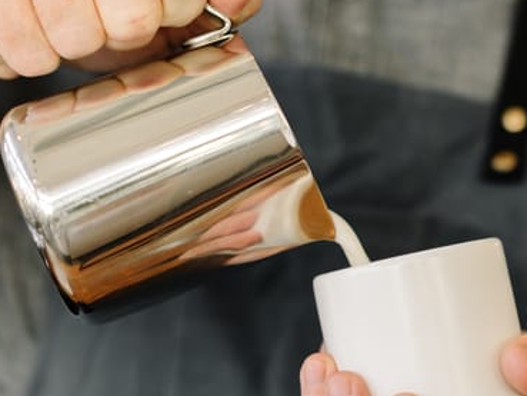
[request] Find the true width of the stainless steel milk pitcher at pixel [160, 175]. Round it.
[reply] 8 centimetres
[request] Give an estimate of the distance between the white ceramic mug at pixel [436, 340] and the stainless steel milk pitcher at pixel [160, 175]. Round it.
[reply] 12 centimetres
